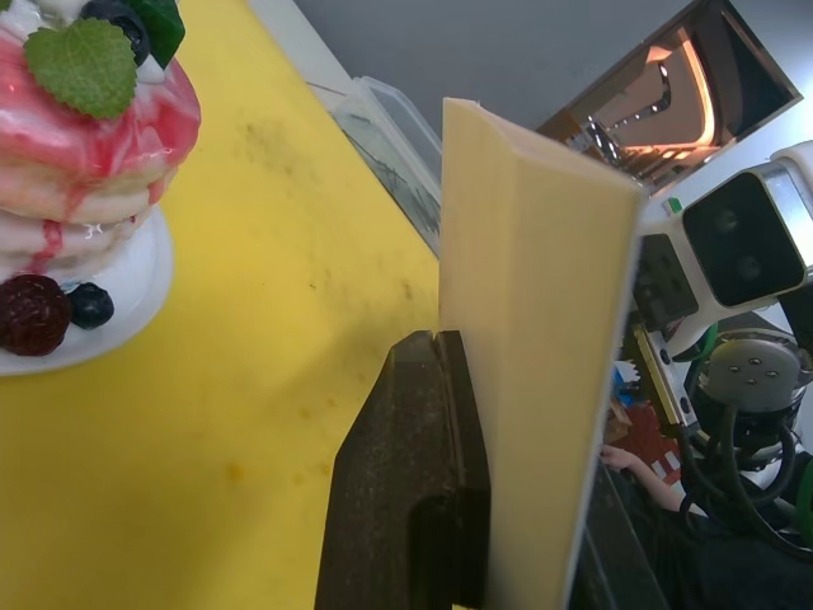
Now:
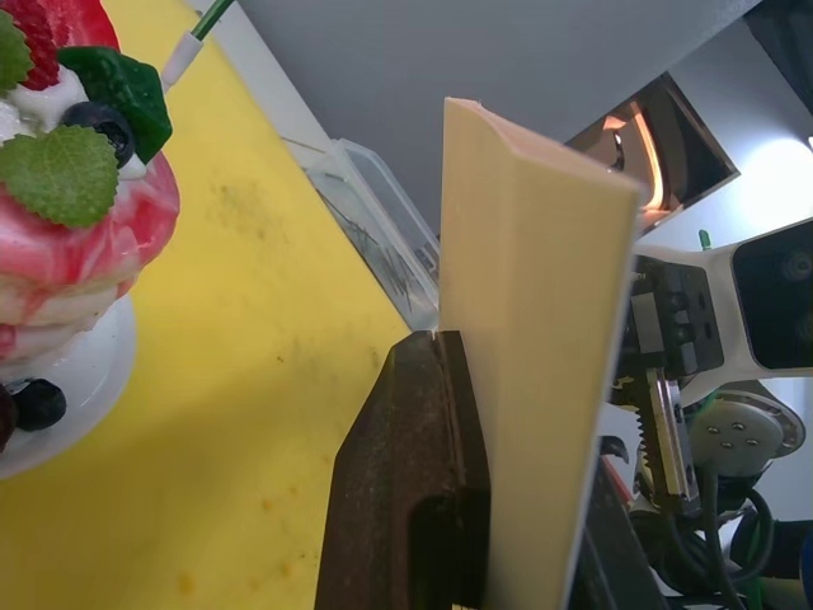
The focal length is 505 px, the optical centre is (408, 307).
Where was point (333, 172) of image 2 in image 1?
[359, 113]
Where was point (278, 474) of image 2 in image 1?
[315, 387]
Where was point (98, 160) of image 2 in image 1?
[116, 52]
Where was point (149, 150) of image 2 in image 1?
[165, 53]
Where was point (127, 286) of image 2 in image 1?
[158, 192]
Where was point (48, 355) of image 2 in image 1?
[94, 261]
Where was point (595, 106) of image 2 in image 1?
[634, 30]
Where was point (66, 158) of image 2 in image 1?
[86, 49]
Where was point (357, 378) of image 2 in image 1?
[390, 307]
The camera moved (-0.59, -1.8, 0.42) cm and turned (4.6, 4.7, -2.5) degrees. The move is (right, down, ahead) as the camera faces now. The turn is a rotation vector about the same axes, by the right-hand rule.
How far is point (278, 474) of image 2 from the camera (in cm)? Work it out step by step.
In image 1: (315, 387)
Lens distortion: small
Corrected for the turn = (315, 387) rotated by (-4.6, -4.7, 2.5) degrees = (265, 426)
Disparity in y = 426 − 474 = -48 px
Pixels from centre = 426 − 307 = 119 px
Depth = (focal length × move down − pixels from centre × move ahead) / disparity = (505 × (-1.8) − 119 × 0.42) / (-48) = (-909 − 49.98) / (-48) = -958.98 / (-48) = 20.0 cm
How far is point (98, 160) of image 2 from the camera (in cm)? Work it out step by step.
In image 1: (116, 52)
Lens distortion: small
Corrected for the turn = (116, 52) rotated by (-4.6, -4.7, 2.5) degrees = (82, 76)
Disparity in y = 76 − 160 = -84 px
Pixels from centre = 76 − 307 = -231 px
Depth = (focal length × move down − pixels from centre × move ahead) / disparity = (505 × (-1.8) − (-231) × 0.42) / (-84) = (-909 − (-97.02)) / (-84) = -811.98 / (-84) = 9.7 cm
